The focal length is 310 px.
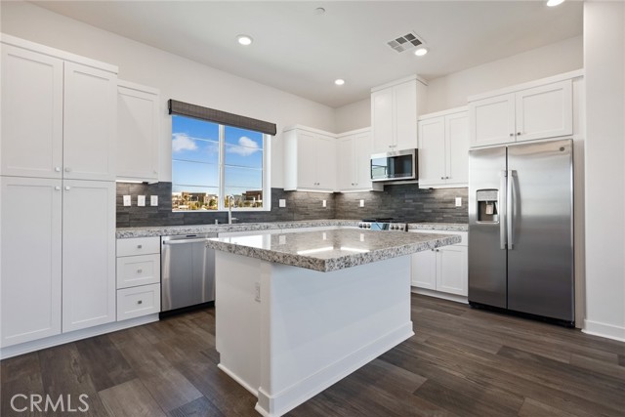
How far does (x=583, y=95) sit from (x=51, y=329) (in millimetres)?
5013

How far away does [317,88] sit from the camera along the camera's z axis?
480 centimetres

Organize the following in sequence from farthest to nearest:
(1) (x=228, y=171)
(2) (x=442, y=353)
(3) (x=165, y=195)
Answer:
(1) (x=228, y=171) → (3) (x=165, y=195) → (2) (x=442, y=353)

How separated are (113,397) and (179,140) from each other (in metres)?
2.88

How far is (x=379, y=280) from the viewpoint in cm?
229

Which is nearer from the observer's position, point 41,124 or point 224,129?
point 41,124

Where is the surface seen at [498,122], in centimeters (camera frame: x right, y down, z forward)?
(202, -93, 336)

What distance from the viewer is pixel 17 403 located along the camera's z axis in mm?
1729

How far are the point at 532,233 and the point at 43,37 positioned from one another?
5.02m

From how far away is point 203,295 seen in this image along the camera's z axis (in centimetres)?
338

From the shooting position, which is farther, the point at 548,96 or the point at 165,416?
the point at 548,96

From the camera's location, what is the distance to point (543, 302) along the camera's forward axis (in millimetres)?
2990

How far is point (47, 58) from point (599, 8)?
4658 millimetres

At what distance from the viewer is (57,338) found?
8.27ft

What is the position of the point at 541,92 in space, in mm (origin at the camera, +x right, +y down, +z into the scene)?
(2301, -1168, 3102)

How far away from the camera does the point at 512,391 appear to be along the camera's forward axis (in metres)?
1.86

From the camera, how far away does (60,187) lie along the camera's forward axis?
248 cm

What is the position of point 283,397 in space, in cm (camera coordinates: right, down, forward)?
(-16, 102, 167)

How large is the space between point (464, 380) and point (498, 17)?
3.22 metres

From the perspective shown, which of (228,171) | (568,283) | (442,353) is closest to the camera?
(442,353)

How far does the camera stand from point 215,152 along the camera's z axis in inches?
165

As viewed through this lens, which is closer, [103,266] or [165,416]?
[165,416]

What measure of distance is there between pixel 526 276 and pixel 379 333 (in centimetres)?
183
